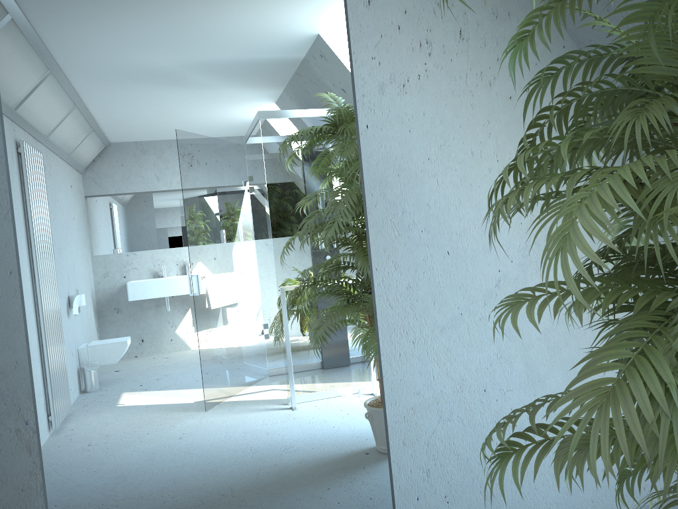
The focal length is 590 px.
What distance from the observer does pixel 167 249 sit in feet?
6.12

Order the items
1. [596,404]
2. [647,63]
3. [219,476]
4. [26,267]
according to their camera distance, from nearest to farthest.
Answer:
1. [596,404]
2. [647,63]
3. [26,267]
4. [219,476]

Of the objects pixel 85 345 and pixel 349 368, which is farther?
pixel 349 368

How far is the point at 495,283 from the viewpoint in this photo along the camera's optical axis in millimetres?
2145

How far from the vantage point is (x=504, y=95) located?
2.15 meters

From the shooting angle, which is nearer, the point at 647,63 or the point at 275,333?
the point at 647,63

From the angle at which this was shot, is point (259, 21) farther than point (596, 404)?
Yes

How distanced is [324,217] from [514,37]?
0.90 m

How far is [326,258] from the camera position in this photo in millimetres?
1997

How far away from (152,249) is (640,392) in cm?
145

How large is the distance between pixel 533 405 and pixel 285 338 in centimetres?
94

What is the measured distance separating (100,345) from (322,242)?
0.77 metres

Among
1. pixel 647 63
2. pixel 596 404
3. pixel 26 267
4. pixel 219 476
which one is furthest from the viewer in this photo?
pixel 219 476

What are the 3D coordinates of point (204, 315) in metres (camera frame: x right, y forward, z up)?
(-0.43, 1.89, -0.20)

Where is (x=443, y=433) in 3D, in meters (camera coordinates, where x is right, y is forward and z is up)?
(0.37, 2.10, -0.64)

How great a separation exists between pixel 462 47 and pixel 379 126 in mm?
433

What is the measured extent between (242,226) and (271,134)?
1.05 feet

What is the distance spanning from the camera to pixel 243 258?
6.32ft

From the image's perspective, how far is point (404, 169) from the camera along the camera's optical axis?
6.73 feet

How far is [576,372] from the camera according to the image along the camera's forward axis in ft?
7.34

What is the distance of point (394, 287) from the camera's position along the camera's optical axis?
6.71 ft

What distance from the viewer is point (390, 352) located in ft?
6.70

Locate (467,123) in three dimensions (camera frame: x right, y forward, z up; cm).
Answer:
(46, 211, 47)
